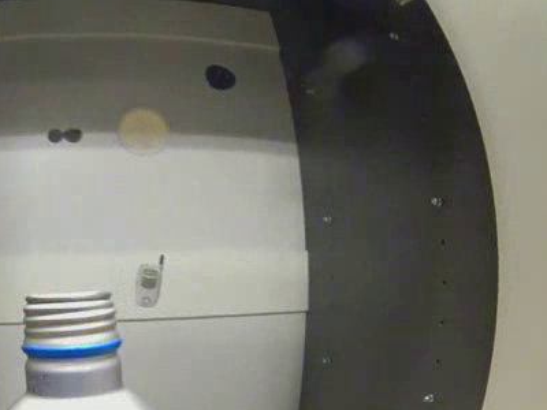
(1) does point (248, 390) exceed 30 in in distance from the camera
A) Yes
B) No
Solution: B) No
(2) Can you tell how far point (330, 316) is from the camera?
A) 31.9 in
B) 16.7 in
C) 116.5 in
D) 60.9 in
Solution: B) 16.7 in
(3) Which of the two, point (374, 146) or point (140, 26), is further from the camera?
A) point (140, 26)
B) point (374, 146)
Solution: A) point (140, 26)
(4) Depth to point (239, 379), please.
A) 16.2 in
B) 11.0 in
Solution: A) 16.2 in
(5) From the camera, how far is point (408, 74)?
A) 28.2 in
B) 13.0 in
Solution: B) 13.0 in
